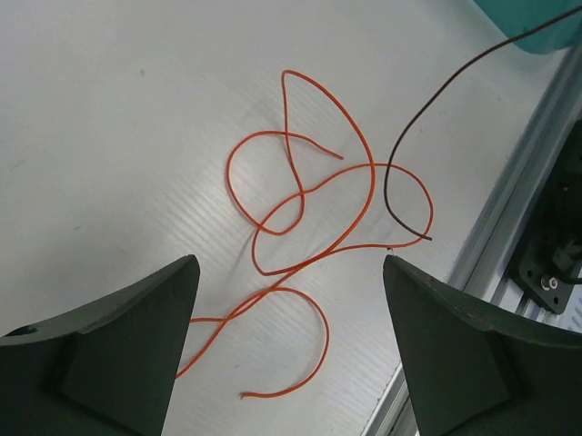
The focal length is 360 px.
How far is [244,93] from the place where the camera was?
0.24 m

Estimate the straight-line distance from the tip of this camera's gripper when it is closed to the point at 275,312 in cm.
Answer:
9.0

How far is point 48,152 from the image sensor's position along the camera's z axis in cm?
19.5

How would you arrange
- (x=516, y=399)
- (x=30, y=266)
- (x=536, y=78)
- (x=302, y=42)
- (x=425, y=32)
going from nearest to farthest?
(x=516, y=399), (x=30, y=266), (x=302, y=42), (x=425, y=32), (x=536, y=78)

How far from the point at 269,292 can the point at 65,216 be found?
12.5cm

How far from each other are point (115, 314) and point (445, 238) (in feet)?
0.87

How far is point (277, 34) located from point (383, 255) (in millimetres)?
177

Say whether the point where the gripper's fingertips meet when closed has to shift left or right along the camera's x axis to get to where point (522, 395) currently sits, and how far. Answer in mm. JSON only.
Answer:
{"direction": "right", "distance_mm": 43}

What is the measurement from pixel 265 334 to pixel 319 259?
0.06 meters

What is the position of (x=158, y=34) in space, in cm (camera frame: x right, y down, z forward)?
(-7.5, -12.1, 22.1)

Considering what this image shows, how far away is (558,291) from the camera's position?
307 mm

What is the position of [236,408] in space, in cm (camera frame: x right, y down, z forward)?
(-2.6, 11.2, 21.8)

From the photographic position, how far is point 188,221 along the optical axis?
0.22 meters

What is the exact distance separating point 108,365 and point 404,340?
0.302 feet

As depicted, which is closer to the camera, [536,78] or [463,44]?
[463,44]

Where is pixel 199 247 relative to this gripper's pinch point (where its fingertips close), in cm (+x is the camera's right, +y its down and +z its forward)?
(-4.7, -0.4, 6.8)

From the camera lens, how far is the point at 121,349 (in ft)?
0.28

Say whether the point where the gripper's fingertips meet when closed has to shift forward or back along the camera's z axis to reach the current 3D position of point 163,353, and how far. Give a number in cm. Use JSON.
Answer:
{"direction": "back", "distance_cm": 3.7}

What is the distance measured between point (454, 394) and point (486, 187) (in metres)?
0.28

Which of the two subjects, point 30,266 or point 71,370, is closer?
point 71,370

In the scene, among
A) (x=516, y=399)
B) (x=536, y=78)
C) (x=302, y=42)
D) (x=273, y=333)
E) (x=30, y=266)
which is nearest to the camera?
(x=516, y=399)

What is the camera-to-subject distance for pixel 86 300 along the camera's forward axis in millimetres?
195

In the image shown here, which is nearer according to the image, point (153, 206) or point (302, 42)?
point (153, 206)

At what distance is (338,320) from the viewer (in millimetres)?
246

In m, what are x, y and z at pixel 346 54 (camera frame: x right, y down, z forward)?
(0.051, -0.132, 0.265)

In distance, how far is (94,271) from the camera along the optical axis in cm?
19.8

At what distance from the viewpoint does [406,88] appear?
0.926 feet
